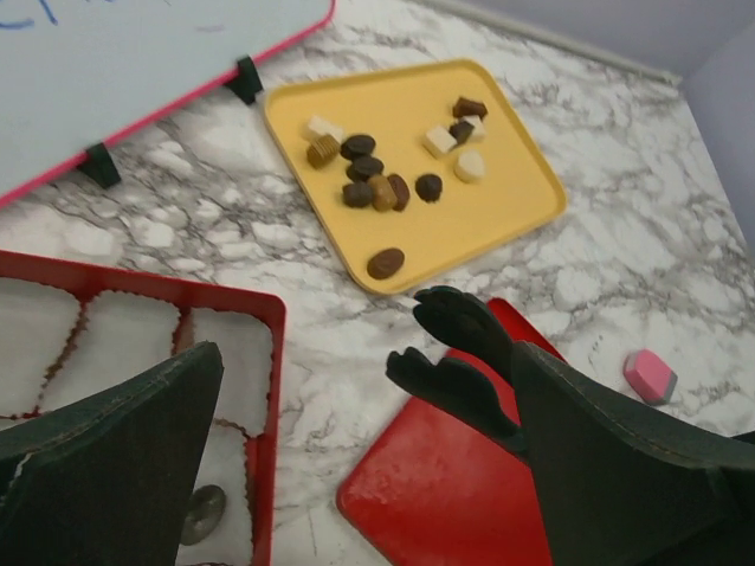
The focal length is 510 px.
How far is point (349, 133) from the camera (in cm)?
49.9
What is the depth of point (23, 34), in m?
0.306
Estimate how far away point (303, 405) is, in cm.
38.3
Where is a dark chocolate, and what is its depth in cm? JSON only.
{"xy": [427, 184], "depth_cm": 50.0}
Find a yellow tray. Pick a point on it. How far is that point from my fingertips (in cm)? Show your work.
Where the fingertips would meet: at (364, 353), depth ≈ 14.9 cm
Yellow tray: at (393, 103), depth ≈ 54.0 cm
Forward = object depth − fingertip depth = 54.0 − 14.9 = 39.1 cm
Right of the fingertips ≈ 1.2 cm
Down from the fingertips ≈ -21.3 cm
Total distance = √(forward² + right² + down²) = √(39.1² + 1.2² + (-21.3)²) = 44.5 cm
